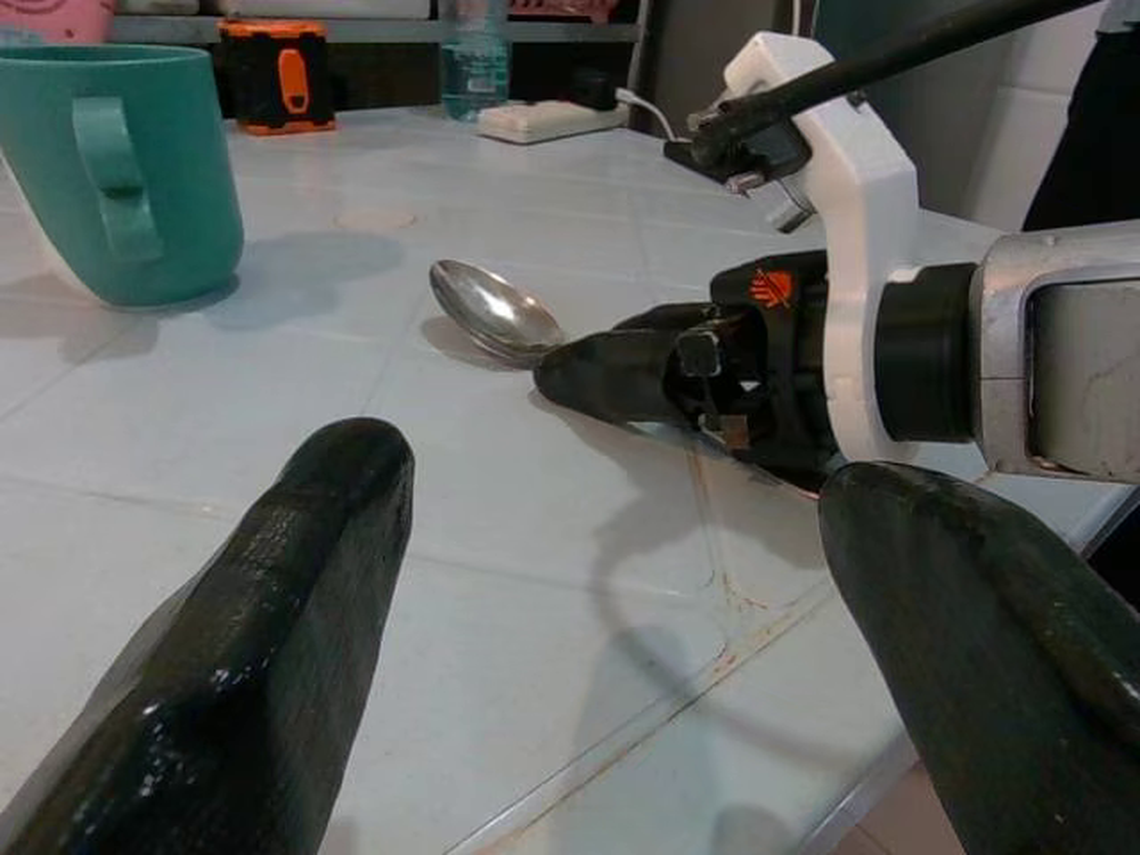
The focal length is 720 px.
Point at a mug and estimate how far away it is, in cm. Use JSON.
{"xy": [113, 141], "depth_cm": 24.6}
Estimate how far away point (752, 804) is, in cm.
13.9
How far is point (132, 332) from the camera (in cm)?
29.0
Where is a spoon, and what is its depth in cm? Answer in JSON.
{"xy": [501, 316], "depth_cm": 28.4}
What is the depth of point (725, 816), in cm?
13.7
